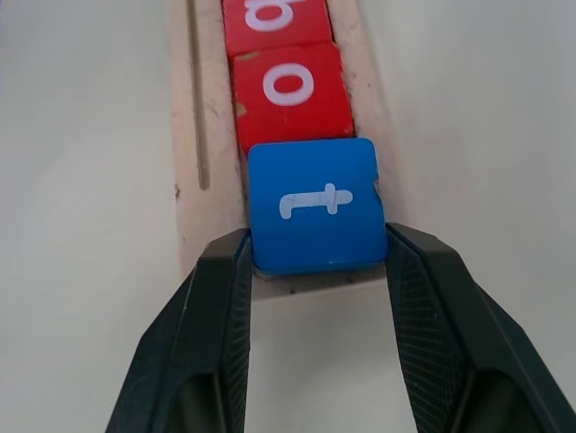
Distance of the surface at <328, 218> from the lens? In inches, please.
Around 3.7 inches.
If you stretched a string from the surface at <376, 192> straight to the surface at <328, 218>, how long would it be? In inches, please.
Around 0.5 inches.
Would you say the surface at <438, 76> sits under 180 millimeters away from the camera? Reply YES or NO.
YES.
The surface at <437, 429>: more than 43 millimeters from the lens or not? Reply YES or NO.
YES.
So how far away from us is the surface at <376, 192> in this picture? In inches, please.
Around 3.7 inches.
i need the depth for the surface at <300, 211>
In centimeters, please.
Around 9.4 centimeters.
